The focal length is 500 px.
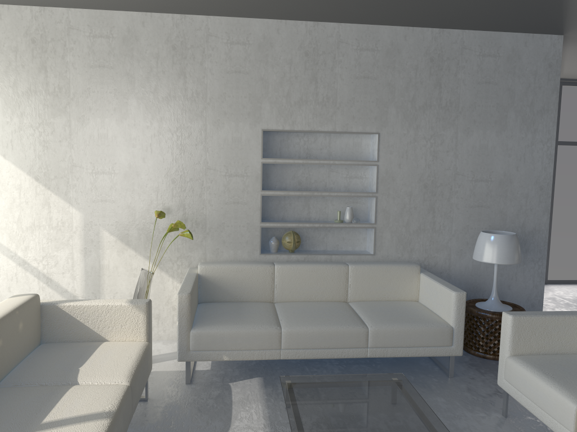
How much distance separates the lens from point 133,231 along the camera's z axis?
12.6 feet

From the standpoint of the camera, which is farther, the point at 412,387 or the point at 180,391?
the point at 180,391

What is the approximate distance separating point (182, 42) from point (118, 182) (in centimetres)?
116

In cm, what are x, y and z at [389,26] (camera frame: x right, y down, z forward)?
(78, -147, 389)

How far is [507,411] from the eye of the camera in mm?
2834

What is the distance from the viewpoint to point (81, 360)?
254 centimetres

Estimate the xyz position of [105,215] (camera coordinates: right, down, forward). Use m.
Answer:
(-1.40, 0.00, 3.80)

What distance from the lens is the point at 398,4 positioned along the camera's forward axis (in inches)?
133

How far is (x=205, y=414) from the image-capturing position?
9.17ft

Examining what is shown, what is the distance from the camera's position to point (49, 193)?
3.74 m

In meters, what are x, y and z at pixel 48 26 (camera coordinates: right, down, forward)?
(-1.74, -1.37, 3.62)

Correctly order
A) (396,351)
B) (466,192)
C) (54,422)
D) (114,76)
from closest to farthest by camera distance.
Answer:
(54,422) → (396,351) → (114,76) → (466,192)

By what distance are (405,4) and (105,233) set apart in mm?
2725

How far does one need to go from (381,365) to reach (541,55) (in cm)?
278

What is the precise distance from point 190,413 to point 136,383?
0.51m

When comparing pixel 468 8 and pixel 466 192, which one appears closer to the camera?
pixel 468 8

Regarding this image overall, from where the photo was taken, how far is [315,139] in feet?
13.6

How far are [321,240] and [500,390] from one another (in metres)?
1.75

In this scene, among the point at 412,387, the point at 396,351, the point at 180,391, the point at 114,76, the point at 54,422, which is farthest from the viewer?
the point at 114,76

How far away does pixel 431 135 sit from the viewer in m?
4.01

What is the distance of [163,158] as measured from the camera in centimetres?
380

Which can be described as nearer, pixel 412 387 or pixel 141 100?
pixel 412 387

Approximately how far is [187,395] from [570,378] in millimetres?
2095
